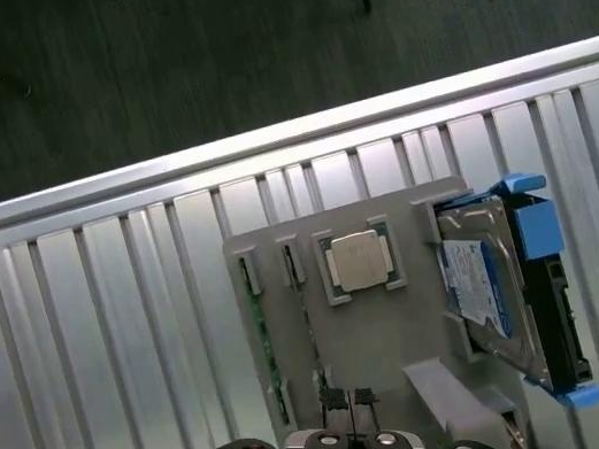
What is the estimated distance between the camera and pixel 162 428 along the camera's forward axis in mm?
379

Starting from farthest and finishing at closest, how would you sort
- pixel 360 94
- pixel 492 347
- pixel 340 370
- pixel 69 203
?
pixel 360 94, pixel 69 203, pixel 340 370, pixel 492 347

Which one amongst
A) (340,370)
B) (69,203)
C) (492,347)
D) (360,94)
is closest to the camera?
(492,347)

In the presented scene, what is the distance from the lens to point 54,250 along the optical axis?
15.24 inches

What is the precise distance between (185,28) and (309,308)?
1111 millimetres

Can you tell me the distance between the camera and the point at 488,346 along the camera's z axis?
0.962 ft

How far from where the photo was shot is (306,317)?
1.196 ft

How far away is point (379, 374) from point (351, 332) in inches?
1.66

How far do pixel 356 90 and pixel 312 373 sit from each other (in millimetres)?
998

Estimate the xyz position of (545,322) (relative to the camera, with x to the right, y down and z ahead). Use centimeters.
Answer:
(12.4, 4.9, 21.8)

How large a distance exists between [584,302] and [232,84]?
1060 mm

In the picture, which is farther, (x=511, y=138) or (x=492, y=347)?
(x=511, y=138)

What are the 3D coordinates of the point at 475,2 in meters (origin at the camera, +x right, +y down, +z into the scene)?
(0.489, -0.617, 1.234)

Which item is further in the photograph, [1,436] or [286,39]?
[286,39]

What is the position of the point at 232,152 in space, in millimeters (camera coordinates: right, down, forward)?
(-55, -61, 385)

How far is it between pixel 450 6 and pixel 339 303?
1.16 metres

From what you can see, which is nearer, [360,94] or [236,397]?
[236,397]

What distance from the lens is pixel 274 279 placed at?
0.37 m

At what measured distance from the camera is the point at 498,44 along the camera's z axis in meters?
1.22

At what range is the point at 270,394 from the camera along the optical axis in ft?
1.16

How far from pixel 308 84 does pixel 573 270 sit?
97.7 cm

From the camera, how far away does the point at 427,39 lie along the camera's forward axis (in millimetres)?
1230

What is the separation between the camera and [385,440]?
109mm
